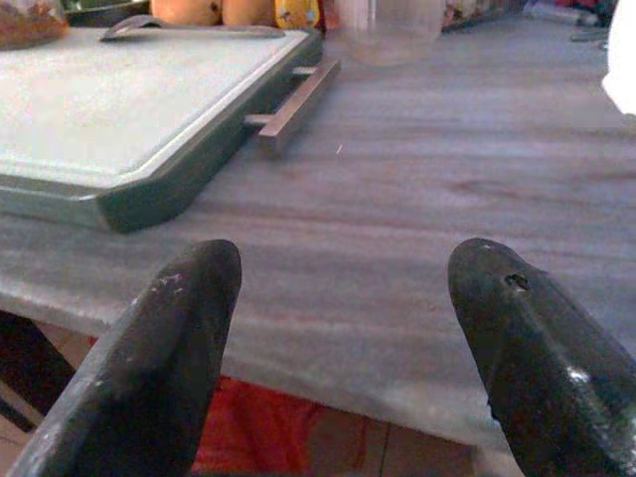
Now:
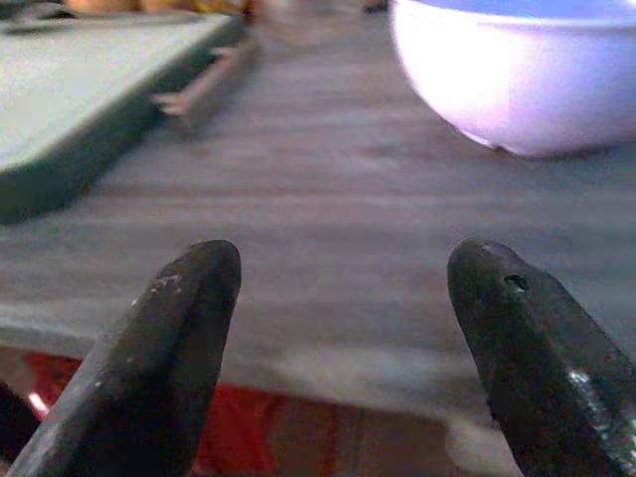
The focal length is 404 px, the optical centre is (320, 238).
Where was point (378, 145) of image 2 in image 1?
[461, 180]
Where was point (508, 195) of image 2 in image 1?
[595, 245]
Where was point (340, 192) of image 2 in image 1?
[426, 227]
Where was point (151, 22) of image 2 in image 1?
[235, 36]
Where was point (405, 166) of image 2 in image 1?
[490, 205]
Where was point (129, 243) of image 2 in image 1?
hidden
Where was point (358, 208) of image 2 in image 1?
[445, 245]
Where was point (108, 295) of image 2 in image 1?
hidden
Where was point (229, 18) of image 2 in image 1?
[309, 35]
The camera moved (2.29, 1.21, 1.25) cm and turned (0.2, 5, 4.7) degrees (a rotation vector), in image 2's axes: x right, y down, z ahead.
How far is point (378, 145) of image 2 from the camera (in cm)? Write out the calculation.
Match in image 1: (461, 180)
Lens distortion: small
With the camera's turn undone = (461, 180) rotated by (-0.2, -5, -4.7) degrees = (418, 173)
Disparity in x = 418 - 378 = 40 px
Pixels from centre = 418 - 320 = 98 px
Depth = (focal length * move right - pixels from centre * move ahead) / disparity = (404 * 2.29 - 98 * 1.25) / 40 = (925.16 - 122.5) / 40 = 802.66 / 40 = 20.1 cm
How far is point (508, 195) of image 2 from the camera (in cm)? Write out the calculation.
Match in image 1: (595, 245)
Lens distortion: small
With the camera's turn undone = (595, 245) rotated by (-0.2, -5, -4.7) degrees = (546, 226)
Disparity in x = 546 - 508 = 38 px
Pixels from centre = 546 - 320 = 226 px
Depth = (focal length * move right - pixels from centre * move ahead) / disparity = (404 * 2.29 - 226 * 1.25) / 38 = (925.16 - 282.5) / 38 = 642.66 / 38 = 16.9 cm
